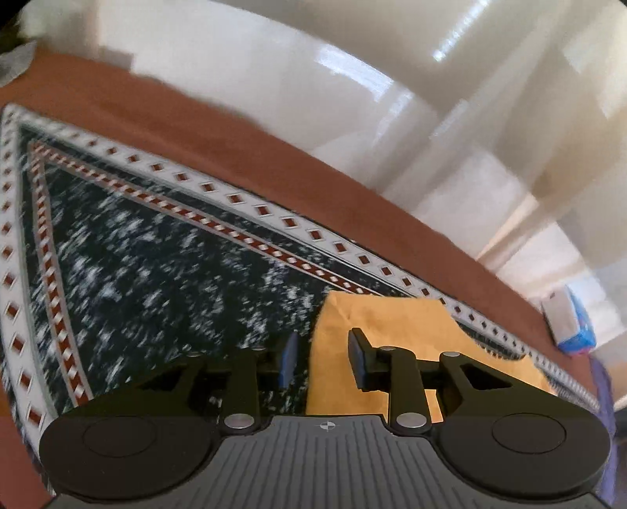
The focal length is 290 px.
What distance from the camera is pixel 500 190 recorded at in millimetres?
293

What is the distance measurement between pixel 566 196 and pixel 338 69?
306mm

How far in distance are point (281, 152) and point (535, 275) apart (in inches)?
16.36

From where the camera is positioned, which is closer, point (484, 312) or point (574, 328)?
point (484, 312)

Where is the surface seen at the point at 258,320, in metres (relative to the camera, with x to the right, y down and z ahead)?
(-0.040, 0.032, 0.171)

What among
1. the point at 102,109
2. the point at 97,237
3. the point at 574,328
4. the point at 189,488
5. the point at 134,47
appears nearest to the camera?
the point at 189,488

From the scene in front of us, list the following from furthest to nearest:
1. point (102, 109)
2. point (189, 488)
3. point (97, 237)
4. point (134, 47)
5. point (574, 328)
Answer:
point (574, 328) > point (134, 47) > point (102, 109) > point (97, 237) > point (189, 488)

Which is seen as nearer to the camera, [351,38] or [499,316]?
[351,38]

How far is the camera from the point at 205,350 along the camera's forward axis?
0.480 ft

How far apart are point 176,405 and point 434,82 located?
11.64 inches

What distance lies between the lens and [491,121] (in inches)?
9.21

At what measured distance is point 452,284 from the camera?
0.964ft

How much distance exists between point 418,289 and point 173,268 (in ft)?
0.658

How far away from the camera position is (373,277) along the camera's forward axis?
0.772ft

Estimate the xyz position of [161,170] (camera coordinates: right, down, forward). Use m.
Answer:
(-0.124, -0.074, 0.191)

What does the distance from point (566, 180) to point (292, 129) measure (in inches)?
13.00

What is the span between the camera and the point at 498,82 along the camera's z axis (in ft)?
0.653

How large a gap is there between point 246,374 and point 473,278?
0.327 meters

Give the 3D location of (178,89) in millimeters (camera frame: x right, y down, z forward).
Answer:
(-176, -213, 274)

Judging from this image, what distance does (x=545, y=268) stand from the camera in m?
0.371

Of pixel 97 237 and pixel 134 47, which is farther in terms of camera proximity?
pixel 134 47

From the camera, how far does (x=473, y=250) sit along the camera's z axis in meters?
0.372

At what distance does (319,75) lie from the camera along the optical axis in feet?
0.802
